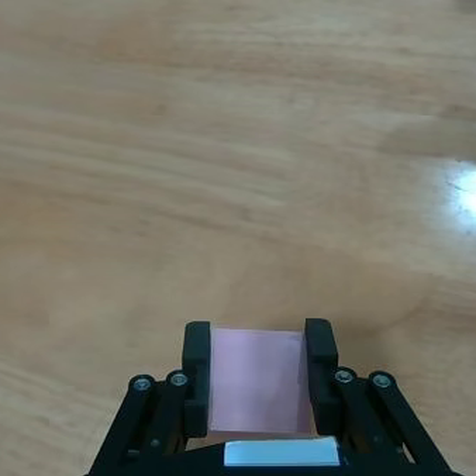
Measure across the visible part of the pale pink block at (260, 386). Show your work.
True span ≈ 2.9 cm
Opposite edges: (259, 432), (262, 331)
Span in pixels = √((262 - 259)² + (432 - 331)²) = 101 px
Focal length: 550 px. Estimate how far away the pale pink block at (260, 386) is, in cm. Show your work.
Distance = focal length × true span / span in pixels = 550 × 2.9 / 101 = 15.8 cm
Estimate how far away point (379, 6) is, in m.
0.283
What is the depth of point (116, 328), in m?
0.220
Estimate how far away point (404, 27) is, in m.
0.274
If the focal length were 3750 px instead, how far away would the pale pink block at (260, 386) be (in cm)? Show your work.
Distance = focal length × true span / span in pixels = 3750 × 2.9 / 101 = 107.7 cm
